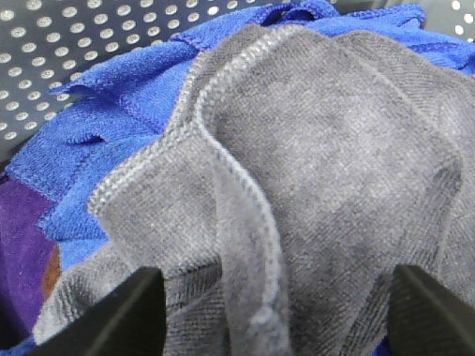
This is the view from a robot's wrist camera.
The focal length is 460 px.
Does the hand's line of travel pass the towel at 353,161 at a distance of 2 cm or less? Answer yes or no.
no

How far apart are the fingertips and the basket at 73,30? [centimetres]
14.4

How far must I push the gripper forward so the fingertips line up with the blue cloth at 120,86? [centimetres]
11.7

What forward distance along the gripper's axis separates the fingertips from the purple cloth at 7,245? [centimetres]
9.6

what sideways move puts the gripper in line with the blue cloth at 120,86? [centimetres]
left: 7.1

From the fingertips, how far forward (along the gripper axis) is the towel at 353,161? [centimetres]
3.8

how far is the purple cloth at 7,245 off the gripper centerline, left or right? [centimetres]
left: 12.7

